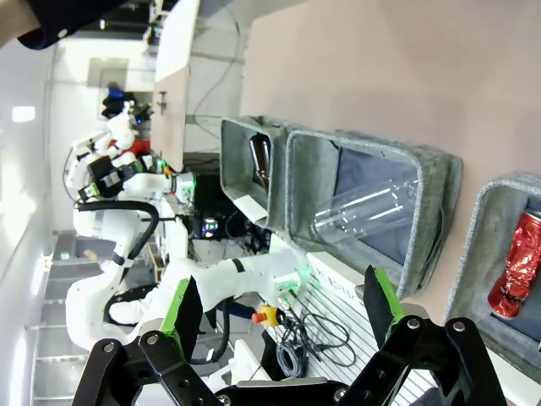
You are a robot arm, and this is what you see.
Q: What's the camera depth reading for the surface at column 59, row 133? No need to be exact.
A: 4.4m
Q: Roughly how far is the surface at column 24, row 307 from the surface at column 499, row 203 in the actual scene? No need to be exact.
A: 4.2m
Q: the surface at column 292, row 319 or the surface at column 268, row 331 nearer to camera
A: The surface at column 292, row 319
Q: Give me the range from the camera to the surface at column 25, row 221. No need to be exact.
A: 3.2m
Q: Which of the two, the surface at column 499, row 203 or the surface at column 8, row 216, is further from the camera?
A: The surface at column 8, row 216
